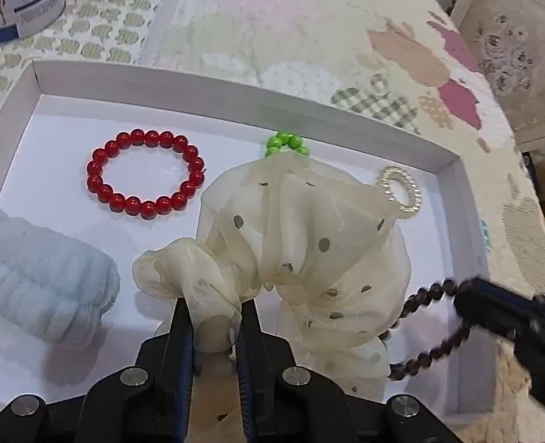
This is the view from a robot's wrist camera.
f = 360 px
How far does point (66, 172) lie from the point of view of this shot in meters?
0.184 m
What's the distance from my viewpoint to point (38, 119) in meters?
0.190 m
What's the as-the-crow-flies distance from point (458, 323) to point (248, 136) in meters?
0.212 m
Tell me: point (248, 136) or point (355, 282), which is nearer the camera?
Point (355, 282)
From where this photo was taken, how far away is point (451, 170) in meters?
0.279 m
